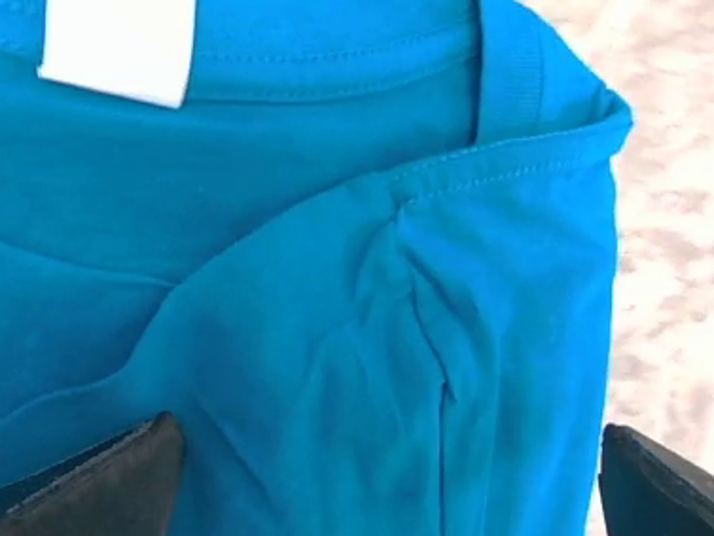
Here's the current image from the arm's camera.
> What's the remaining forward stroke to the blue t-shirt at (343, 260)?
Roughly 3.6 cm ahead of the tips.
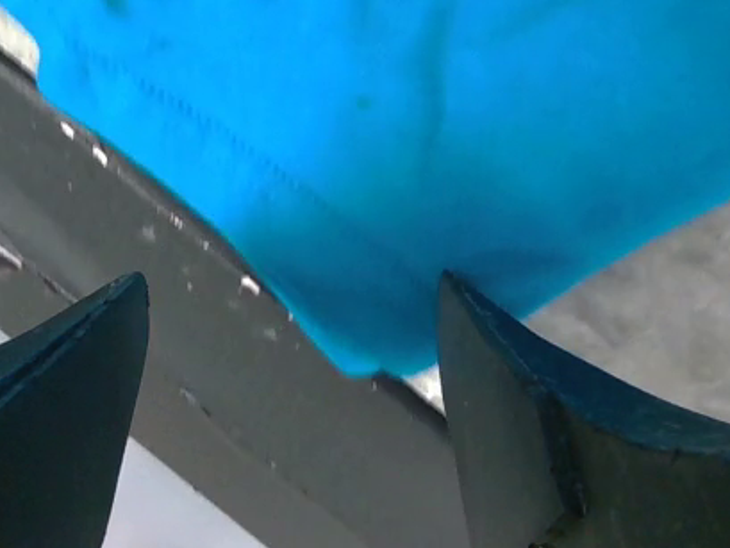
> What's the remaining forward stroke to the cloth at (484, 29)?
Roughly 1.4 cm ahead of the tips.
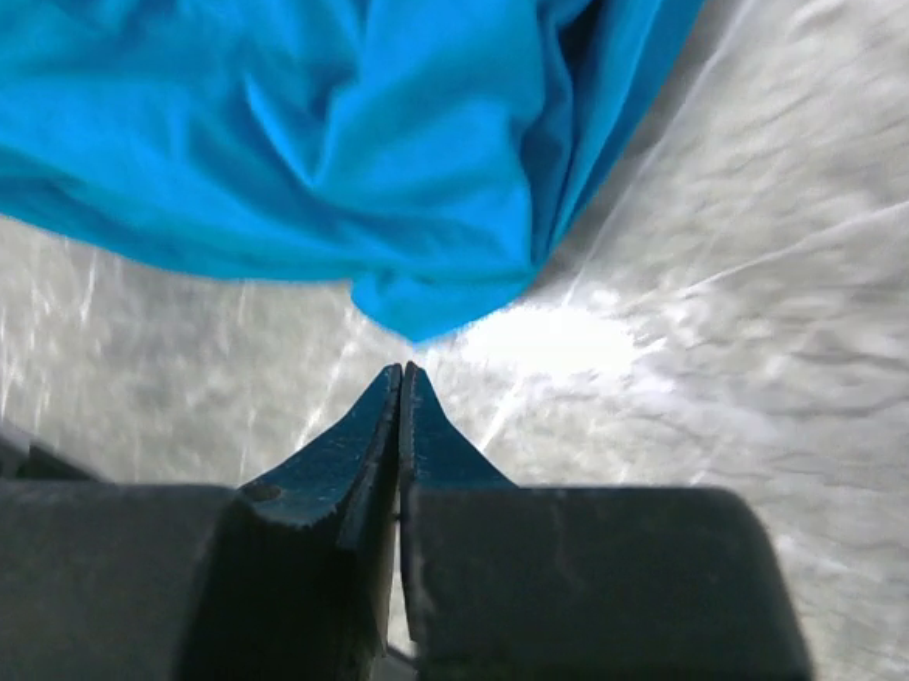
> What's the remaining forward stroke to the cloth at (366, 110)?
Roughly 8.6 cm ahead of the tips.
